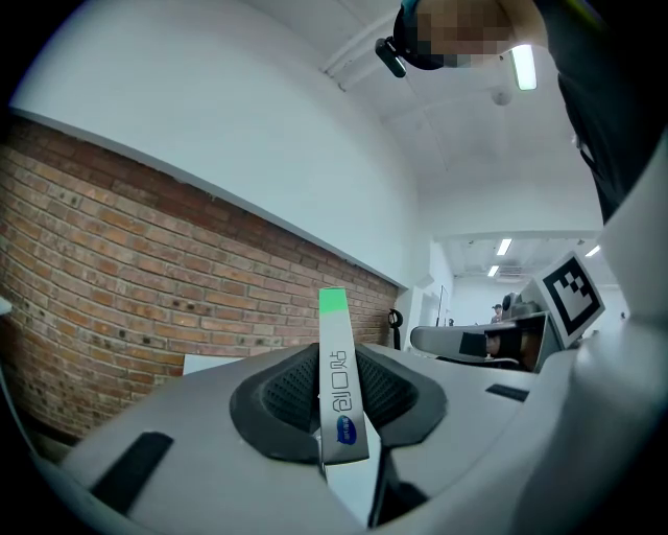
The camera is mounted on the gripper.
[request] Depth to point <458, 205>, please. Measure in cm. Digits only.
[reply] 157
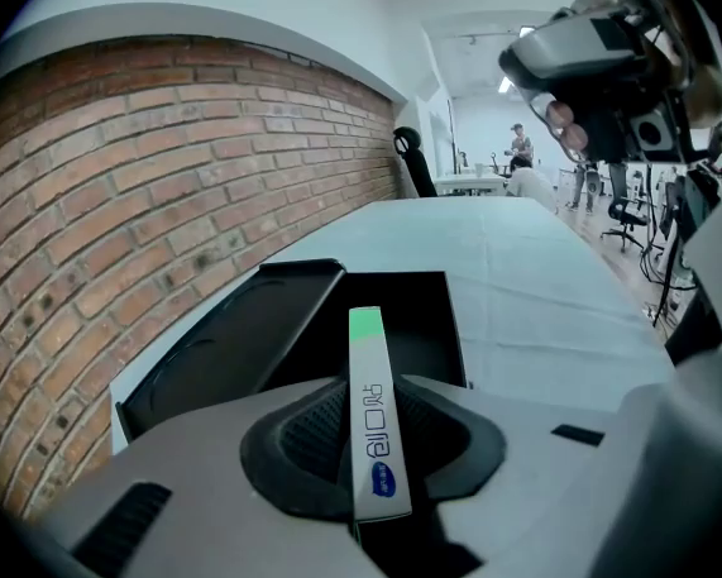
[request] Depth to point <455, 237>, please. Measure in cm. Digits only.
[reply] 39
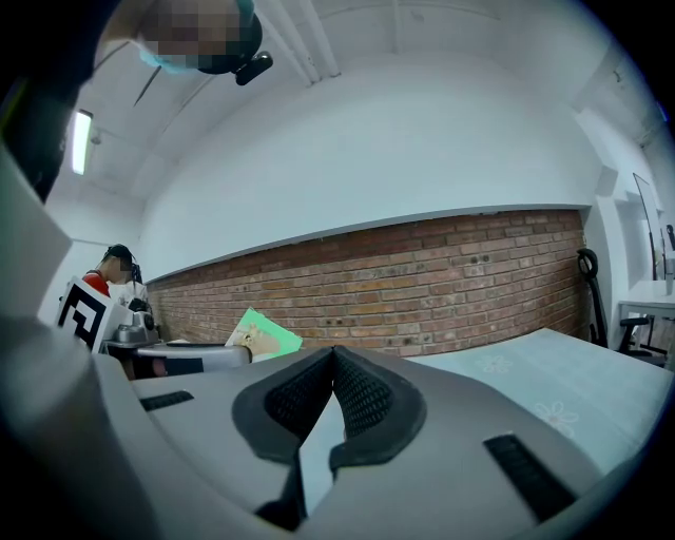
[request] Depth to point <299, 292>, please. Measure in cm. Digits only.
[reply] 89
